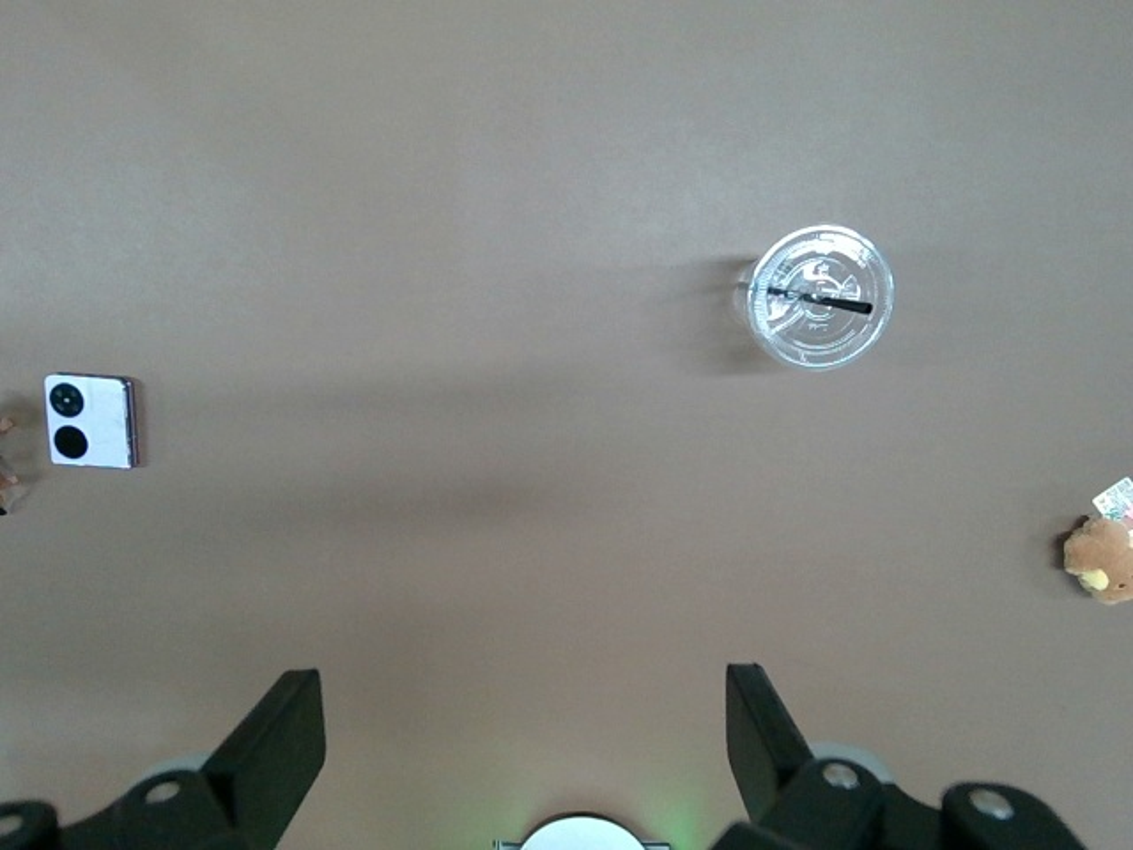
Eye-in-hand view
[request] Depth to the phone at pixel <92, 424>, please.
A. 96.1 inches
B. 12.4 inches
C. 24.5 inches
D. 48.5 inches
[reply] C.
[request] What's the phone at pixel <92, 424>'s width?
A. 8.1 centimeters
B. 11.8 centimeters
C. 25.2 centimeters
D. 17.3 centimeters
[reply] A.
